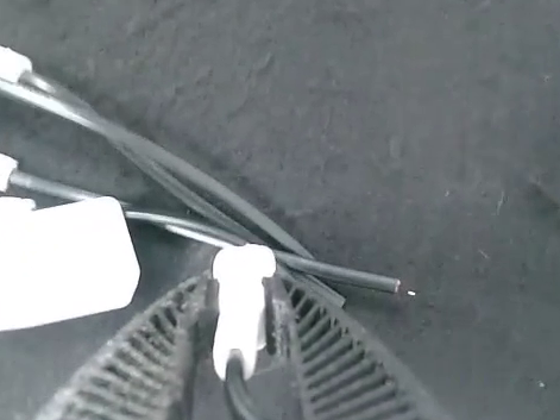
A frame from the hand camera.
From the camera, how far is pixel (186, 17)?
19.1 centimeters

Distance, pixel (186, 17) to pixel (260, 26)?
2.6 centimeters

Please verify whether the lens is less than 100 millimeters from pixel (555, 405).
no

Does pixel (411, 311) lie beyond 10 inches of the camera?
no

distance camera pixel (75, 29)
18.6 centimeters

